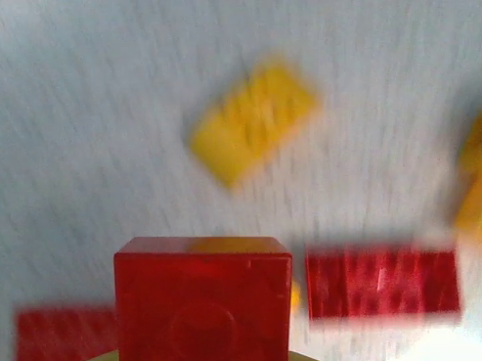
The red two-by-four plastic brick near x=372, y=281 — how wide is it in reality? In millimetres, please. approximately 29mm
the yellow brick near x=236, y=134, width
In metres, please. approximately 0.031m
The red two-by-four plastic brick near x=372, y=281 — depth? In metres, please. approximately 0.159m
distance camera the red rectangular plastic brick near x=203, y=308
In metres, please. approximately 0.060m
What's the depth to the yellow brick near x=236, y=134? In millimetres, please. approximately 167mm
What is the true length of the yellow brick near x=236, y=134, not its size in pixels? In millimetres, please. approximately 56mm
